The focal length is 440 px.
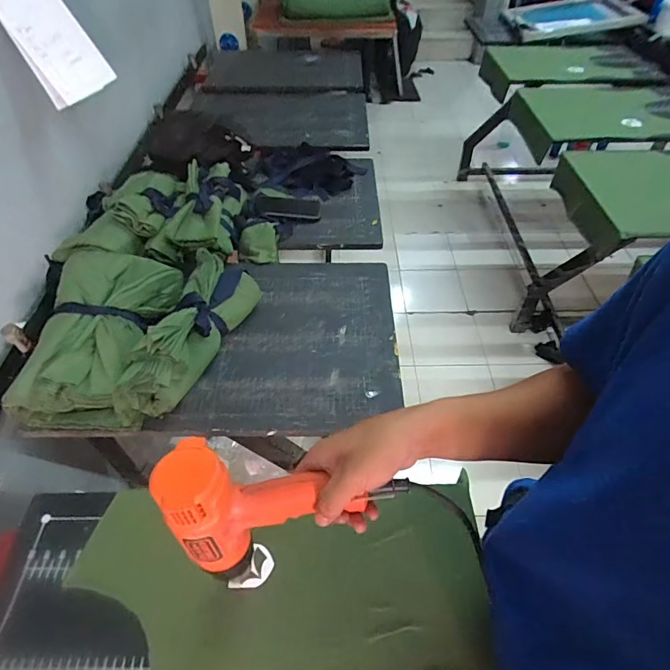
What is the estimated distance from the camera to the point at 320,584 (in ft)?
1.728

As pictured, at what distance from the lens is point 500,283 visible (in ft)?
6.524

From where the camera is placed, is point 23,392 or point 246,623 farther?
point 23,392

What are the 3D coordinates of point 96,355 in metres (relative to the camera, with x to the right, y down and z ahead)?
(-0.361, 0.030, 0.659)

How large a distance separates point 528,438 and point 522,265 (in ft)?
5.855

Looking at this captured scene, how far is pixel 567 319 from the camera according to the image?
175.6 centimetres

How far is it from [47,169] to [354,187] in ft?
2.149

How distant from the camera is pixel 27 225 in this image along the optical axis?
2.777 feet

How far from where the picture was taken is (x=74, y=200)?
934 millimetres

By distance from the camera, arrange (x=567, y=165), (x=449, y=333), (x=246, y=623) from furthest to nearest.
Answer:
(x=449, y=333) > (x=567, y=165) > (x=246, y=623)

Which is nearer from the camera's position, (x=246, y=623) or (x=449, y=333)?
(x=246, y=623)

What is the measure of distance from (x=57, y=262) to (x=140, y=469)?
50.7 cm

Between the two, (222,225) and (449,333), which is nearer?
(222,225)

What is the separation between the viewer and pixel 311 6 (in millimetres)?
1592

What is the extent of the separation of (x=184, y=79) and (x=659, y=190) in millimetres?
1459

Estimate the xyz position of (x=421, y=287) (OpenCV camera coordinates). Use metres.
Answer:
(0.404, -0.220, 2.033)

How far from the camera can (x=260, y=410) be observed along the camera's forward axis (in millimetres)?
674

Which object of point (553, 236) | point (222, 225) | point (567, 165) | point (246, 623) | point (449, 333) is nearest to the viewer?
point (246, 623)

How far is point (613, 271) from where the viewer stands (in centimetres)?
188.0

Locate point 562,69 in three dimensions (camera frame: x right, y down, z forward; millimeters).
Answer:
(780, -907, 1491)

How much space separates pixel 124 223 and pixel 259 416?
49.0cm

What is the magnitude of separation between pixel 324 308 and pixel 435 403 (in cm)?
43.7

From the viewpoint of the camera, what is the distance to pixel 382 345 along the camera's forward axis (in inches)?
30.45
